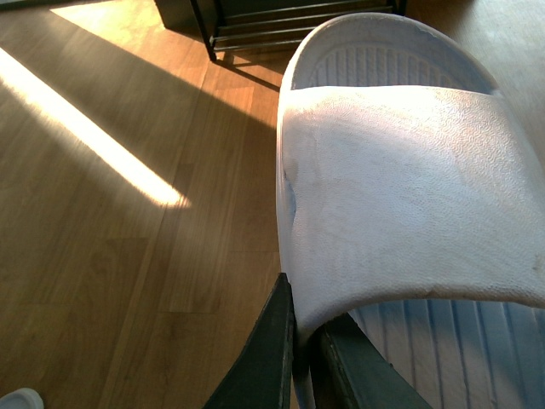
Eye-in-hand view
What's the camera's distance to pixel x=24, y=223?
Around 27.5 inches.
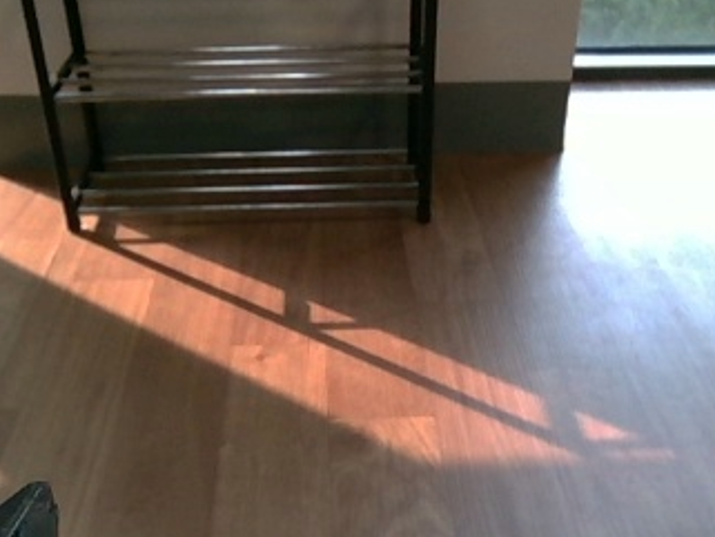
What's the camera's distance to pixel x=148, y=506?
Around 31.0 inches.
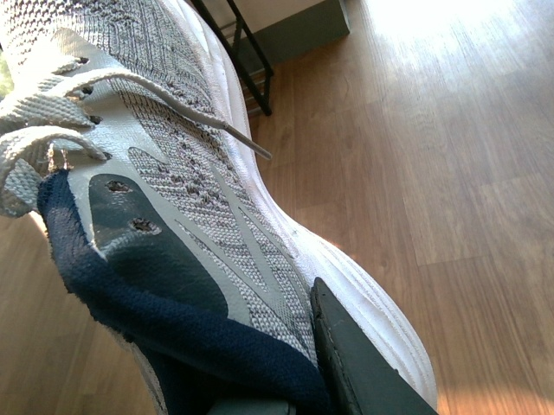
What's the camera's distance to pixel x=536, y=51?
Around 25.7 inches.
